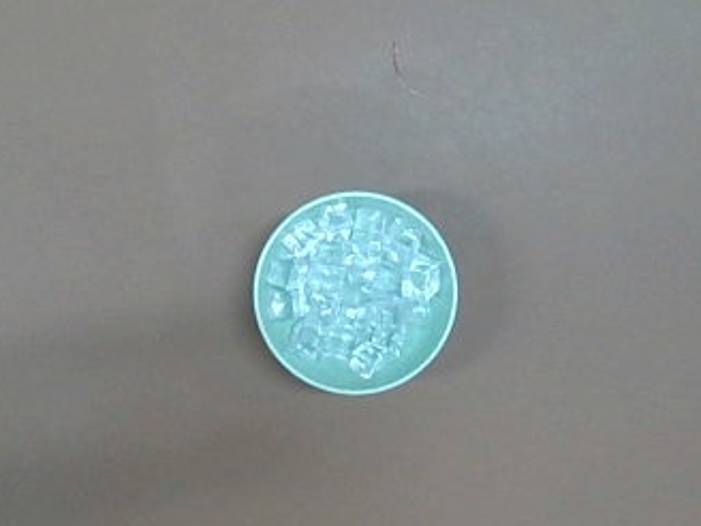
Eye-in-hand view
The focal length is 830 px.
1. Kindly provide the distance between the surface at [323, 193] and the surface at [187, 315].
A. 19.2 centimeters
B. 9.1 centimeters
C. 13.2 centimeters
C.
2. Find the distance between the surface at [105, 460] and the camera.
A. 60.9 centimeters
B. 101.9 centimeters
A.
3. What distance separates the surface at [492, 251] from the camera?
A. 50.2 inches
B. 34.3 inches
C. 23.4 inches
C.
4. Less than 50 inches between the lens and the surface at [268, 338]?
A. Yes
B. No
A.
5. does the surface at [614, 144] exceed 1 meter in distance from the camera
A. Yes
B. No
B.
